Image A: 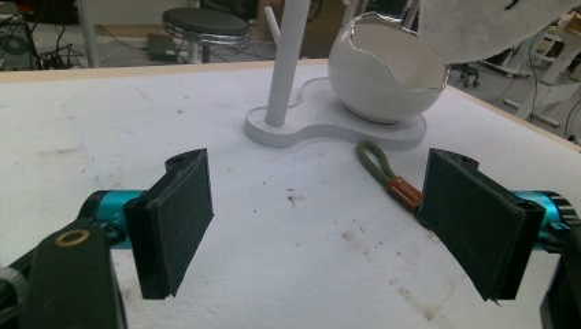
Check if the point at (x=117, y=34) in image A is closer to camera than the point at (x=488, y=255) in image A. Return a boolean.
false
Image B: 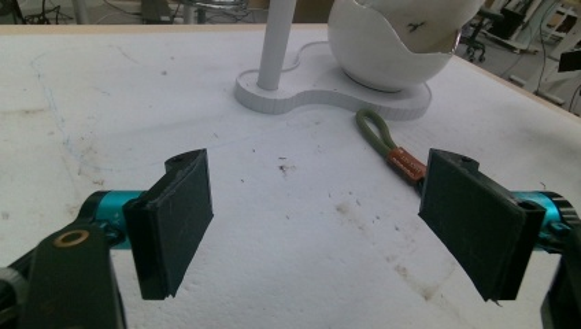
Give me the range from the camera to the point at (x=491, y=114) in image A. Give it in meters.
0.52
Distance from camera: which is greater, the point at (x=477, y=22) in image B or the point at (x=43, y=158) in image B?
point at (x=477, y=22) in image B
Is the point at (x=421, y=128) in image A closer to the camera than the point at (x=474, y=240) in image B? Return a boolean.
false
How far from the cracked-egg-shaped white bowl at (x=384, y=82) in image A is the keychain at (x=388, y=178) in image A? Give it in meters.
0.10
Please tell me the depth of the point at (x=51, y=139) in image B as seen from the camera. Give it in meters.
0.19
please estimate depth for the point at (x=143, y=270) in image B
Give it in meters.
0.07
